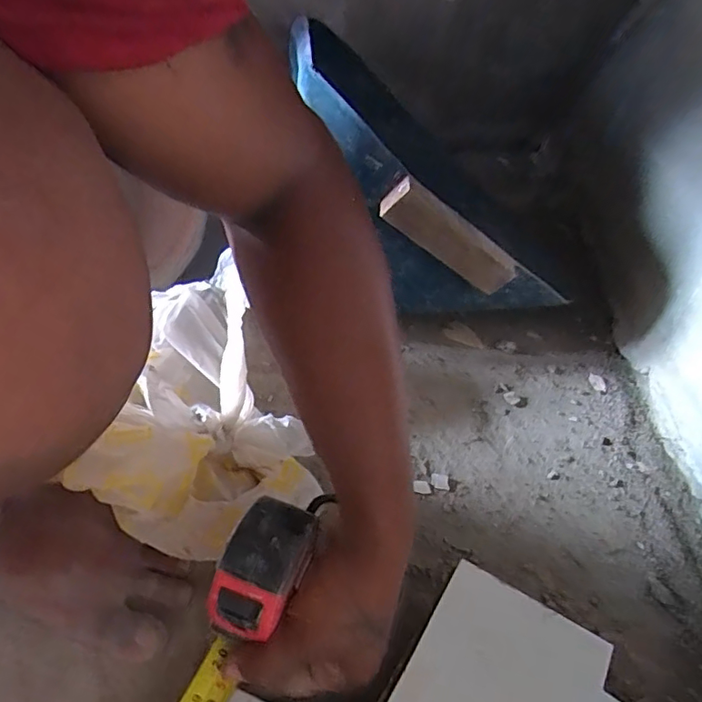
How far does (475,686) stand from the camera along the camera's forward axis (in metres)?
0.303

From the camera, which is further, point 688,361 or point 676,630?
point 688,361

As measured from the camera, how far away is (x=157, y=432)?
414 millimetres

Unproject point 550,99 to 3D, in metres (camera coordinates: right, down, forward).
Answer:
(0.299, -0.376, 0.806)

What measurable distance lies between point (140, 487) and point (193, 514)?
0.043m

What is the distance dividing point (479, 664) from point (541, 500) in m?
0.191

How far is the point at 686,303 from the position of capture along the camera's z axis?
19.66 inches

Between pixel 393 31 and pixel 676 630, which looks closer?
pixel 676 630

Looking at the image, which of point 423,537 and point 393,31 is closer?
point 423,537

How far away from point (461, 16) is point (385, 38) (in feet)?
0.384

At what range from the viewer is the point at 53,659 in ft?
1.178

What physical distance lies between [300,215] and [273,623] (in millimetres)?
211

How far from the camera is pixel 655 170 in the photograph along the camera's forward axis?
22.30 inches

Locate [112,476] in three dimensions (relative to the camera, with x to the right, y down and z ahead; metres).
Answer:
(-0.172, 0.090, 0.387)

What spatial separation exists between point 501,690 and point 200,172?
310mm

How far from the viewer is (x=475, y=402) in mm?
556

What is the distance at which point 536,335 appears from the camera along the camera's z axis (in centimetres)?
63.3

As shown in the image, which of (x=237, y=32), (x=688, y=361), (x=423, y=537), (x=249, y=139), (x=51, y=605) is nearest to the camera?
(x=237, y=32)

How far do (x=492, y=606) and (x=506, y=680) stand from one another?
40 millimetres

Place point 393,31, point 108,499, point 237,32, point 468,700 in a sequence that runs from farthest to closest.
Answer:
point 393,31 → point 108,499 → point 468,700 → point 237,32

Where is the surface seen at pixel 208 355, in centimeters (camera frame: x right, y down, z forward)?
(-13.5, 0.4, 50.9)

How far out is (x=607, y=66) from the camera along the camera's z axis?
0.708 metres

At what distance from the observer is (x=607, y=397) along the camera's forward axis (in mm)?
561
